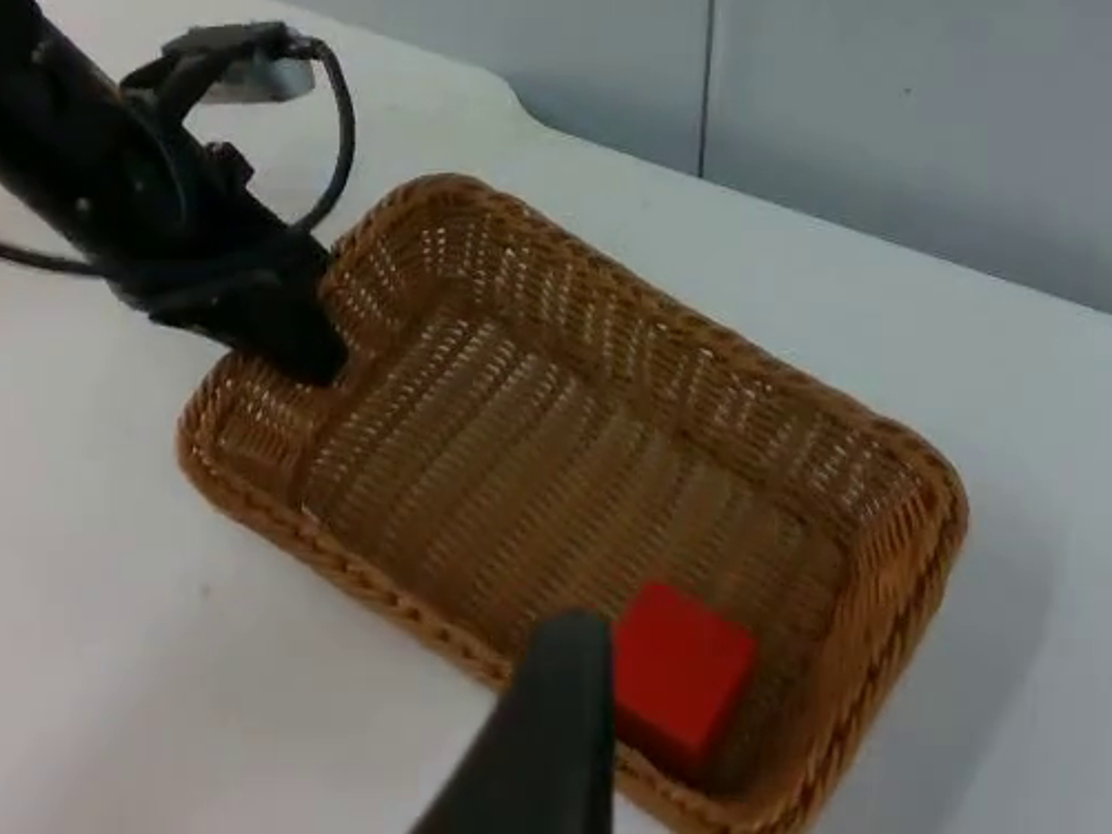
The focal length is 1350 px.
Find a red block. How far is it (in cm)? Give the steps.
Location: (682, 662)
Edge pixels: (632, 743), (709, 613)
Apparent size = √((709 - 632)² + (743 - 613)²) = 151 px
True size ≈ 5.7 cm
Distance from the camera = focal length · true size / apparent size = 1350 · 5.7 / 151 = 51.0 cm
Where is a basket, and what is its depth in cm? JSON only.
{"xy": [540, 440], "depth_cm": 64.8}
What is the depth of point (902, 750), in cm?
56.3
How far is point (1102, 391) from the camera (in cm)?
67.9
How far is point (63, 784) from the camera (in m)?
0.56
